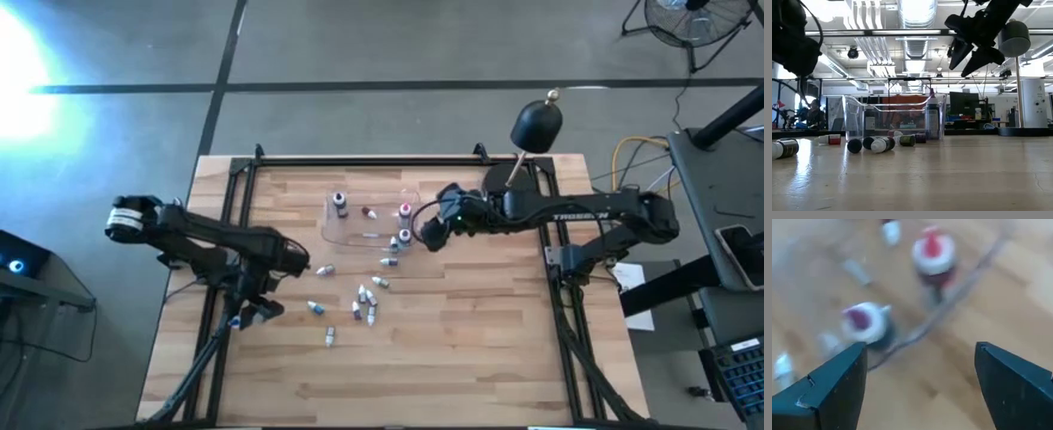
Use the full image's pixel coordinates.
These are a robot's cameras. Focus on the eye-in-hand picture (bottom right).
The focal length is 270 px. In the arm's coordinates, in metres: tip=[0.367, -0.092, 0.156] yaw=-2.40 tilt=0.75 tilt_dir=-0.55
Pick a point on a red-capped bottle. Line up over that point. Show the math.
Red-capped bottle: at (932, 254)
Spot straight below the gripper: (954, 387)
Gap right in the image ≈ -0.003 m
Gap up in the image ≈ 0.080 m
Image right, in the arm's axes = (cos(yaw), sin(yaw)) = (cos(-2.40), sin(-2.40)) = (-0.737, -0.675)
Image up, in the arm's axes = (-sin(yaw), cos(yaw)) = (0.675, -0.737)
Move = gap right · image right + gap up · image up = -0.003 · (-0.737, -0.675) + 0.080 · (0.675, -0.737) = (0.056, -0.057) m
Target = tip + move = (0.367, -0.092) + (0.056, -0.057) = (0.423, -0.149) m
Length of the move = √(0.056² + (-0.057)²) = 0.080 m
Lined up to begin with (within 0.02 m)? 0.080 ≥ 0.02, so no
